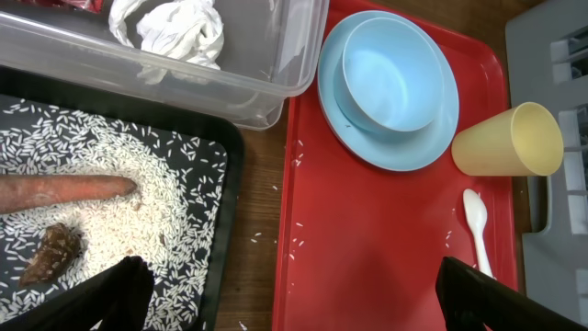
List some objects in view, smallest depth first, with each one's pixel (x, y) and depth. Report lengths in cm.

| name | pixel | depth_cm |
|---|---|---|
| orange carrot | [17, 193] | 20.1 |
| brown ginger root | [59, 246] | 20.8 |
| black baking tray | [18, 84] | 21.5 |
| white crumpled cloth | [190, 31] | 25.9 |
| clear plastic container | [269, 53] | 30.7 |
| red tray | [362, 245] | 30.9 |
| yellow cup | [524, 140] | 32.9 |
| light blue plate | [394, 151] | 33.5 |
| light blue bowl | [388, 77] | 34.9 |
| white plastic spoon | [476, 211] | 35.6 |
| gray plastic crate | [547, 44] | 38.7 |

